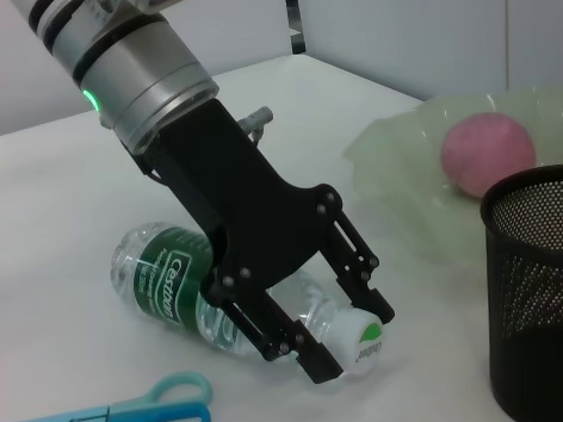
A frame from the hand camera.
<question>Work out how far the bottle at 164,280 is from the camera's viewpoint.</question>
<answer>Its depth is about 424 millimeters.</answer>
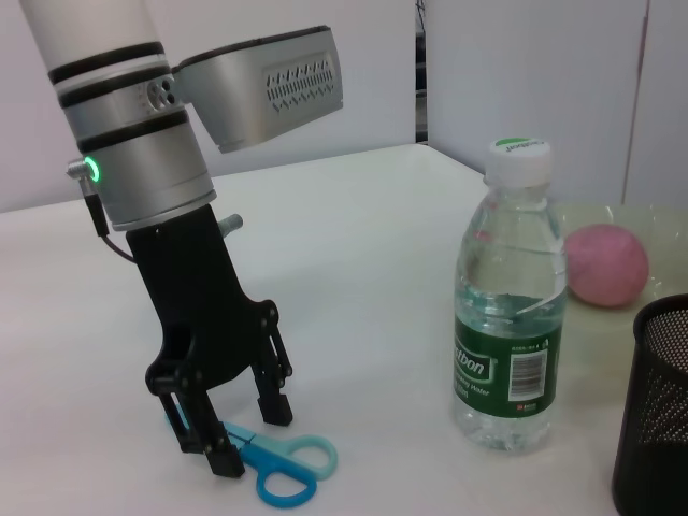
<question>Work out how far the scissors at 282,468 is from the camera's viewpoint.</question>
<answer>Its depth is about 378 millimeters.</answer>
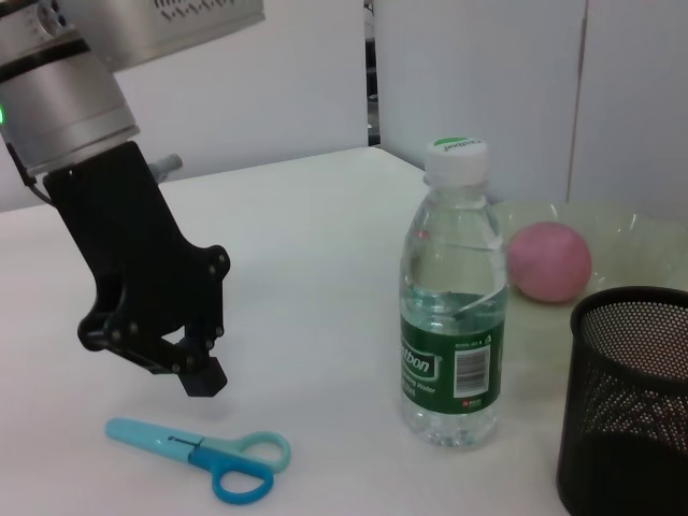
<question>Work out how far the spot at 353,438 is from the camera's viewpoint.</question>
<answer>Its depth is about 401 millimeters.</answer>
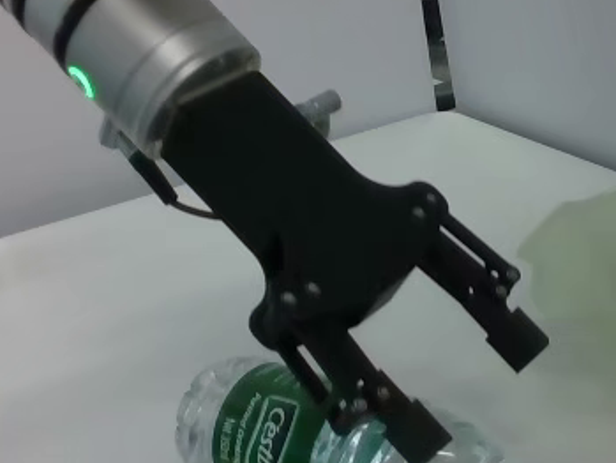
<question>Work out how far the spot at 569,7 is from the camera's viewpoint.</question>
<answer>Its depth is about 765 millimeters.</answer>
